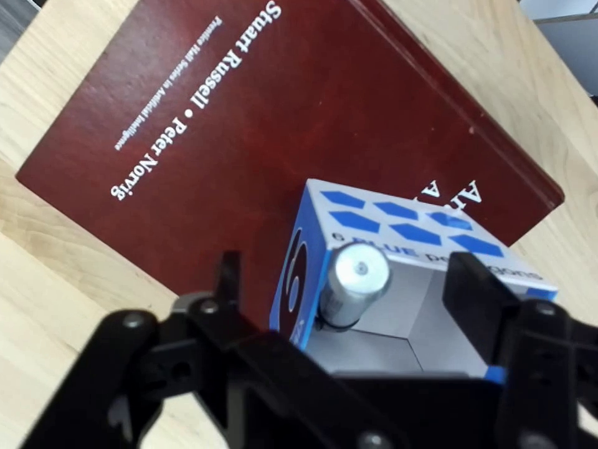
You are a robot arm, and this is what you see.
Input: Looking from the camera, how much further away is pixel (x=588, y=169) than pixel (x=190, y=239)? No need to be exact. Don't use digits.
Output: Five centimetres
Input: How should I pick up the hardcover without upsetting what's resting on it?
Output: Lift the open box off first, then pick up the book with a firm grip on its cover and spine.
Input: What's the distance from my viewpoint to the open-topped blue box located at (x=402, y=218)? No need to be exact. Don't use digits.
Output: Twenty-two centimetres
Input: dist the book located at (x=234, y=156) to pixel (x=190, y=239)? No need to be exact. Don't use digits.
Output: Six centimetres
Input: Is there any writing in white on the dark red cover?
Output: Yes, the cover has white lettering on it.
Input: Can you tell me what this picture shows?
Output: A black gripper is poised over an open blue and white box holding a silvery cylindrical object, with a dark red book underneath on a light wooden surface.
